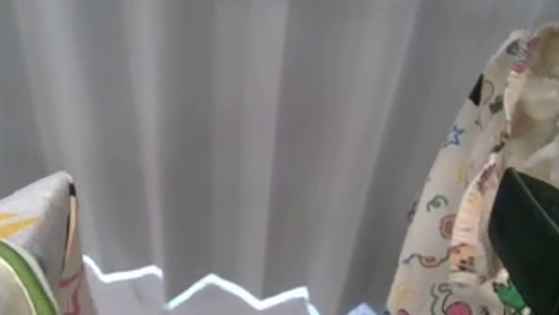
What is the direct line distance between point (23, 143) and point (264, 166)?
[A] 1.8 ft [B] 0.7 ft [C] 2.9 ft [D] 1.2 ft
A

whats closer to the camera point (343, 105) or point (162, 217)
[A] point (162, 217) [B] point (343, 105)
B

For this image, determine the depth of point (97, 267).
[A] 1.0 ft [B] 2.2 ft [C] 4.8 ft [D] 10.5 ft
C

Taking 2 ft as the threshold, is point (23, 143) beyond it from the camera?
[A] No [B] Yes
B

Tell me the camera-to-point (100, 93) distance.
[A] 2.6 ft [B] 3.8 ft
B

